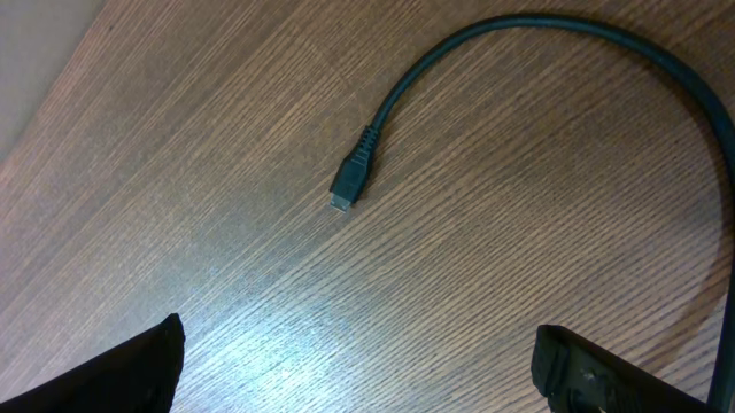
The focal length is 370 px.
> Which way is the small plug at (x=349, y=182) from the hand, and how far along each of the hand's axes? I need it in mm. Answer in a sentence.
In the end effector's own frame, reaching the small plug at (x=349, y=182) takes a move of 8 millimetres left, 3 millimetres up and 106 millimetres forward.
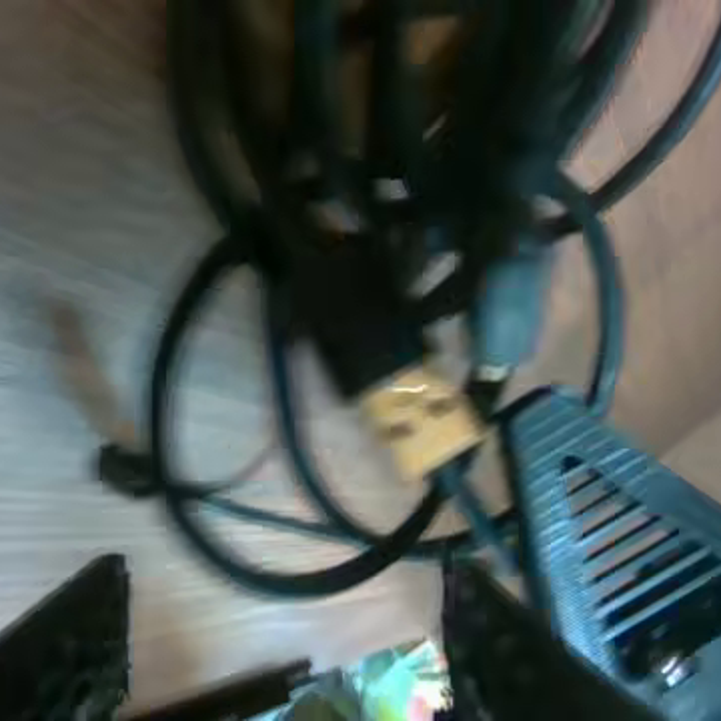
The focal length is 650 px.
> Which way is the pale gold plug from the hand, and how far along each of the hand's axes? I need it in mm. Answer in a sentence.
In the end effector's own frame, reaching the pale gold plug takes a move of 18 millimetres right, 27 millimetres up and 3 millimetres forward.
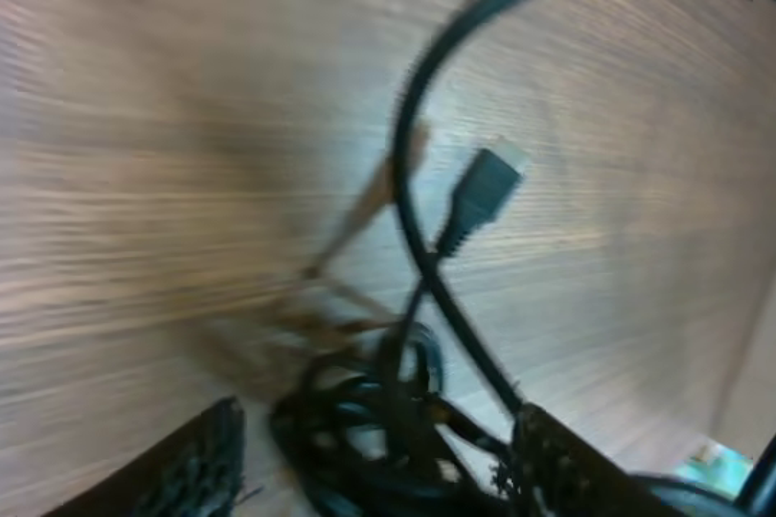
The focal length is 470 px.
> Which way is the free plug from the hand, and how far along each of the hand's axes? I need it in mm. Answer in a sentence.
In the end effector's own frame, reaching the free plug takes a move of 38 millimetres right, 21 millimetres up and 100 millimetres forward.
